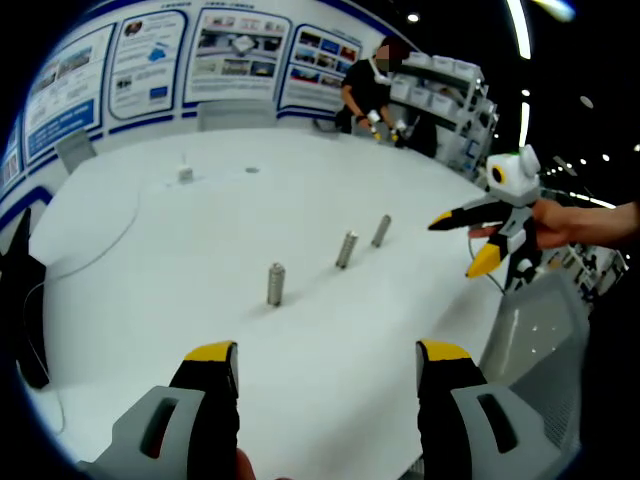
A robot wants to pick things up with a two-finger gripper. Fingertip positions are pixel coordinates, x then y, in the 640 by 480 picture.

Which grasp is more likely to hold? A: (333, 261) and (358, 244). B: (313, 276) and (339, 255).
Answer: A

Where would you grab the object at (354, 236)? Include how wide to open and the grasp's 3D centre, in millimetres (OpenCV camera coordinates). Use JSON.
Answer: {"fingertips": [[328, 241], [364, 262]], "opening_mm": 56, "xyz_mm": [30, 8, 280]}

